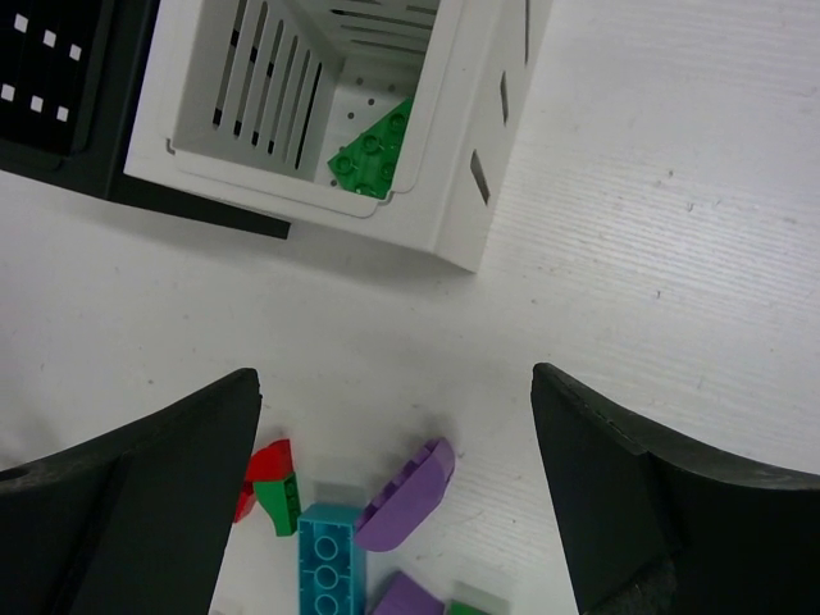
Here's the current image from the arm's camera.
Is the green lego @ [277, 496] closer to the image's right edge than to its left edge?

No

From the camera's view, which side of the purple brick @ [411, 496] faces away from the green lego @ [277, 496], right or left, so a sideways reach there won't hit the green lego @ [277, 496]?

Right

